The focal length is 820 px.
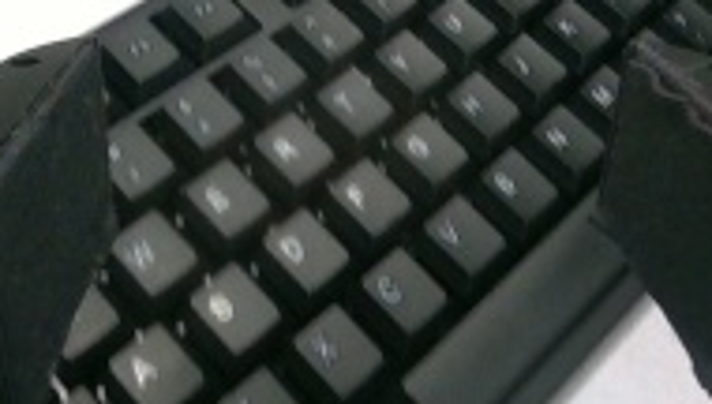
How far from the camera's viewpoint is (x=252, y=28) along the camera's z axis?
0.191 meters

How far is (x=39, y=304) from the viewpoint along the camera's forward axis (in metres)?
0.089

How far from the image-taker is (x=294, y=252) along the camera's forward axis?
0.163 m

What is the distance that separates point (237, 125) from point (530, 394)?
8.1 centimetres

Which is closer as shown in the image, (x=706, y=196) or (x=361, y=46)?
(x=706, y=196)

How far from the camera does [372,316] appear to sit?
0.162 metres

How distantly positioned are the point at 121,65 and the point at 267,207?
0.047m

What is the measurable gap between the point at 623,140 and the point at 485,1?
0.348 ft

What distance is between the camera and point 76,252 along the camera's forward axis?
0.327ft

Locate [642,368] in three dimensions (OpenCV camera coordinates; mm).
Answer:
(64, 37, 187)

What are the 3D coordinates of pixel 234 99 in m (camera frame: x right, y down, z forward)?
(-0.028, -0.023, 0.182)

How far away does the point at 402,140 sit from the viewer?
180 millimetres

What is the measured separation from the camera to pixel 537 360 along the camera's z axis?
0.166 metres

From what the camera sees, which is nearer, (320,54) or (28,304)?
(28,304)

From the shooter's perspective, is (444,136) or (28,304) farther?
(444,136)

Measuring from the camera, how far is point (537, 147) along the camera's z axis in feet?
0.618

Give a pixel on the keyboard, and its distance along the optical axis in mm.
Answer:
[410, 99], 187 mm

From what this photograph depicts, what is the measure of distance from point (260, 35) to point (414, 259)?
6.5 centimetres
